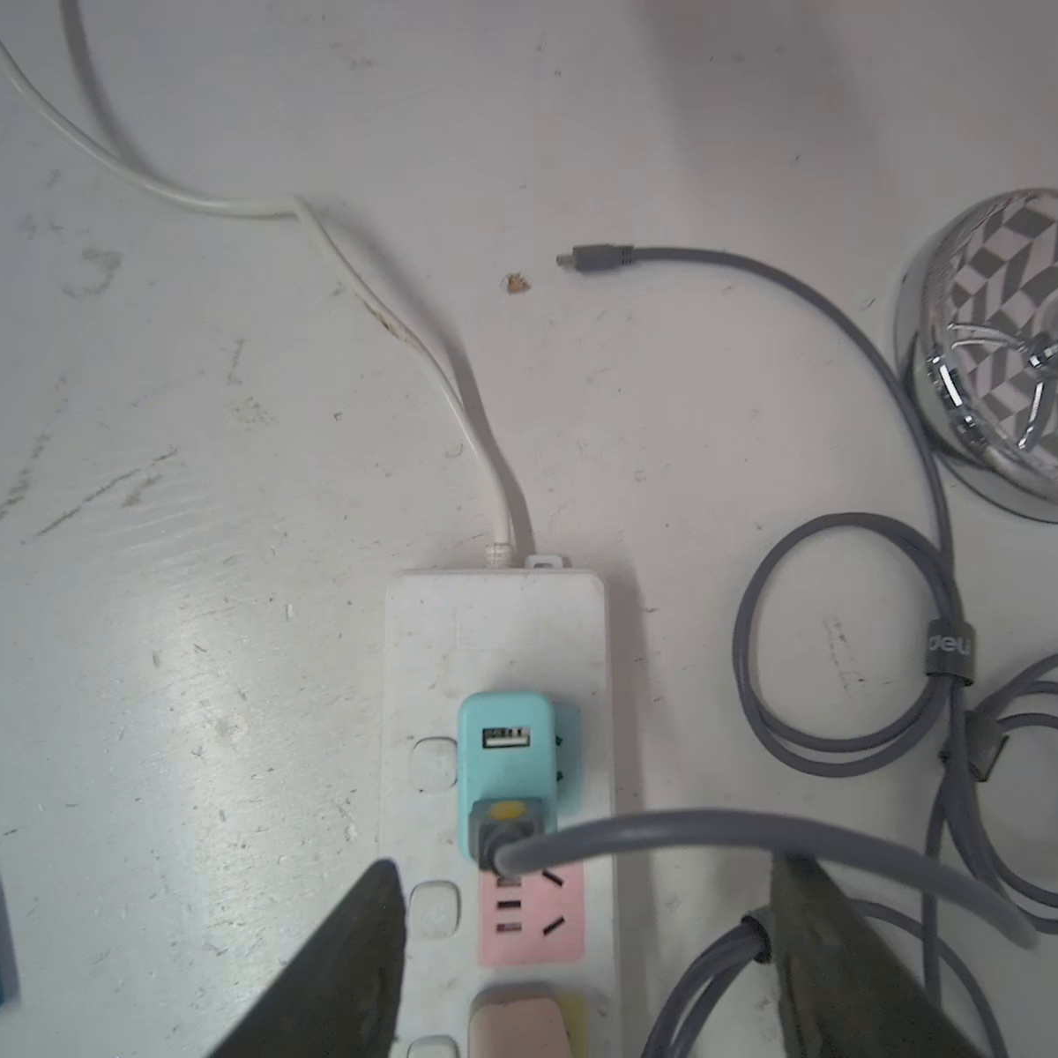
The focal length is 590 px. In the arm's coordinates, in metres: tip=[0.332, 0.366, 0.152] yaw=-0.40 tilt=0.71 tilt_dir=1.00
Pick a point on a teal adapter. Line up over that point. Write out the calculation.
Teal adapter: at (507, 759)
Going straight down, the gripper lands at: (505, 805)
Gap right in the image ~ 0.001 m
Gap up in the image ~ 0.011 m
Image right, in the arm's axes = (cos(yaw), sin(yaw)) = (cos(-0.40), sin(-0.40)) = (0.921, -0.389)
Image up, in the arm's axes = (-sin(yaw), cos(yaw)) = (0.389, 0.921)
Move = gap right * image right + gap up * image up = 0.001 * (0.921, -0.389) + 0.011 * (0.389, 0.921) = (0.005, 0.010) m
New position = tip + move = (0.332, 0.366) + (0.005, 0.010) = (0.337, 0.376) m
Distance to move = sqrt(0.005**2 + 0.010**2) = 0.011 m
Lined up already (within 0.02 m)? 0.011 < 0.02, so yes
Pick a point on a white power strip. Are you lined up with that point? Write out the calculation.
White power strip: at (495, 623)
Going straight down, the gripper lands at: (505, 805)
Gap right in the image ~ -0.002 m
Gap up in the image ~ 0.051 m
Image right, in the arm's axes = (cos(yaw), sin(yaw)) = (cos(-0.40), sin(-0.40)) = (0.921, -0.389)
Image up, in the arm's axes = (-sin(yaw), cos(yaw)) = (0.389, 0.921)
Move = gap right * image right + gap up * image up = -0.002 * (0.921, -0.389) + 0.051 * (0.389, 0.921) = (0.018, 0.048) m
New position = tip + move = (0.332, 0.366) + (0.018, 0.048) = (0.350, 0.414) m
Distance to move = sqrt(0.018**2 + 0.048**2) = 0.051 m
Lined up (within 0.02 m)? 0.051 >= 0.02, so no
